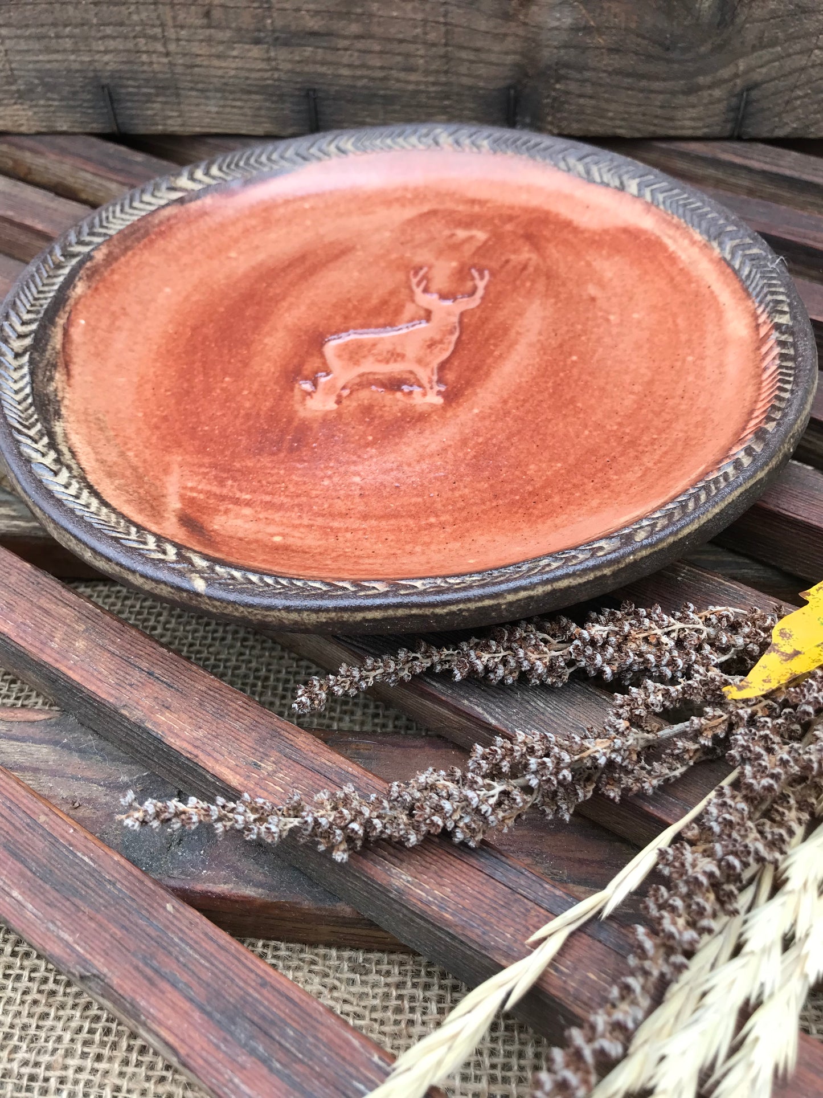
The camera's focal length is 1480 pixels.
Measured from the camera, the closer of the red glazed plate interior and the dried flower stem located at (566, 650) is the dried flower stem.
Between the dried herb sprig located at (492, 774) and the buck silhouette design, the one closer to the camera is the dried herb sprig.
The real-world distance between the dried herb sprig located at (492, 774) and the red glazed plate interior located at (403, 364) is approximately 13.6 centimeters.
At full length, the red glazed plate interior measures close to 18.7 centimeters.
